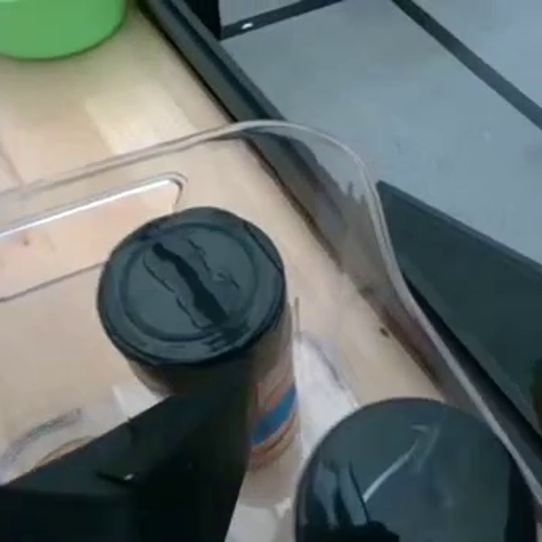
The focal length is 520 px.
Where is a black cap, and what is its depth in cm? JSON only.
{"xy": [190, 295], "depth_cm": 11.5}
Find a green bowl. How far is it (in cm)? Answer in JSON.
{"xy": [27, 29], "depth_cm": 29.6}
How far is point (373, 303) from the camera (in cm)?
24.0
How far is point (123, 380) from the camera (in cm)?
21.8
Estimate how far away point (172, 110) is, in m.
0.303
